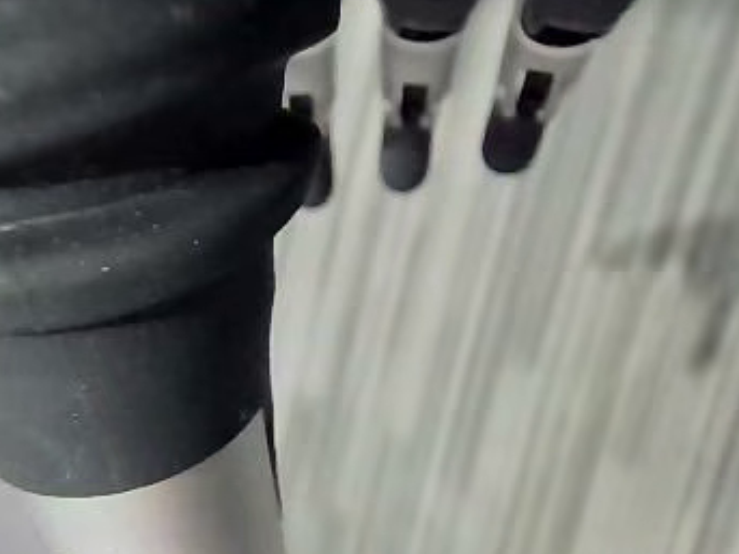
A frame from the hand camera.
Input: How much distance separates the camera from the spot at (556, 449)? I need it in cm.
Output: 61.0
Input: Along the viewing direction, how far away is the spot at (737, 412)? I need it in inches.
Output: 21.1
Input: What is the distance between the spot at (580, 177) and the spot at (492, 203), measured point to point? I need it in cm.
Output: 8.3
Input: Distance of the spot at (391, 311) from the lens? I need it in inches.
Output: 26.9
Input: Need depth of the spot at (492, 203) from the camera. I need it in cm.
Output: 62.2
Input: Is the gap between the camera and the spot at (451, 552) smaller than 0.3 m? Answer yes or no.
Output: No.
